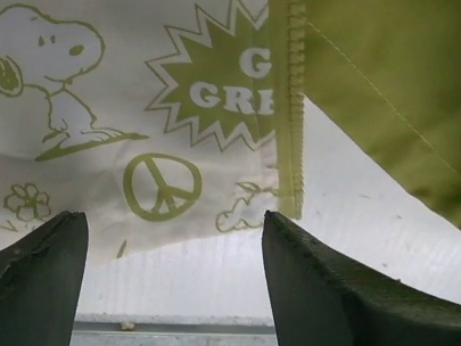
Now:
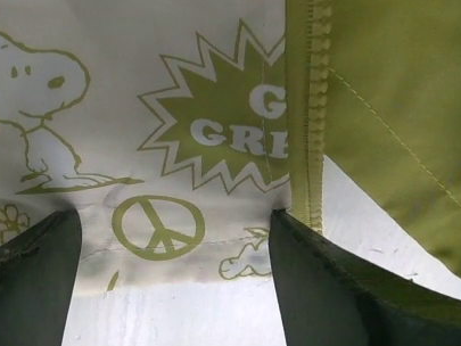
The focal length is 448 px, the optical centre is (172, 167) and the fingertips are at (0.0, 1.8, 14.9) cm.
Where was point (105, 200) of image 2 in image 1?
[115, 159]
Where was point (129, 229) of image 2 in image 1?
[137, 189]
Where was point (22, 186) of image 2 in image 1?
[43, 146]
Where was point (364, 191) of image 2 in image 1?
[350, 138]
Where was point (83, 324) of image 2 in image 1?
[104, 283]
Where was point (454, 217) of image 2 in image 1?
[428, 160]
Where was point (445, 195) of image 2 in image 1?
[419, 139]
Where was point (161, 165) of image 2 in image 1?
[164, 123]
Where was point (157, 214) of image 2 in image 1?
[160, 172]
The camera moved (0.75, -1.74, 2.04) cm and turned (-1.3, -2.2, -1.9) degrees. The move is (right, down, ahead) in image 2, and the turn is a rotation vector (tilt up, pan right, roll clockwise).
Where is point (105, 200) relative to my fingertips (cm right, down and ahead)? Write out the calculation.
Match in image 1: (115, 159)
Lens distortion: small
Corrected for the turn = (115, 159) rotated by (1.3, 2.2, 1.9) degrees = (133, 147)
Parallax in y = 147 - 200 = -53 px
Pixels from centre = 147 - 167 = -20 px
Depth = (focal length * move down - pixels from centre * move ahead) / parallax = (448 * (-1.74) - (-20) * 2.04) / (-53) = (-779.52 - (-40.8)) / (-53) = -738.72 / (-53) = 13.9 cm
Right of the camera = (x - centre x) * depth / focal length = (105 - 172) * 13.9 / 448 = -2.1 cm
Down from the camera = (y - centre y) * depth / focal length = (200 - 167) * 13.9 / 448 = 1.0 cm
Offset = (right, down, depth) - fingertips = (-2.1, 1.0, 13.9) - (0.0, 1.8, 14.9) = (-2.1, -0.8, -1.0) cm
Would closing now pinch that exact spot? maybe
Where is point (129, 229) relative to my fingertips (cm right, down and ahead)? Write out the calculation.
Match in image 1: (137, 189)
Lens distortion: small
Corrected for the turn = (137, 189) rotated by (1.3, 2.2, 1.9) degrees = (154, 178)
Parallax in y = 178 - 229 = -51 px
Pixels from centre = 178 - 167 = 11 px
Depth = (focal length * move down - pixels from centre * move ahead) / parallax = (448 * (-1.74) - 11 * 2.04) / (-51) = (-779.52 - 22.44) / (-51) = -801.96 / (-51) = 15.7 cm
Right of the camera = (x - centre x) * depth / focal length = (129 - 172) * 15.7 / 448 = -1.5 cm
Down from the camera = (y - centre y) * depth / focal length = (229 - 167) * 15.7 / 448 = 2.2 cm
Offset = (right, down, depth) - fingertips = (-1.5, 2.2, 15.7) - (0.0, 1.8, 14.9) = (-1.5, 0.4, 0.8) cm
Would closing now pinch that exact spot? yes
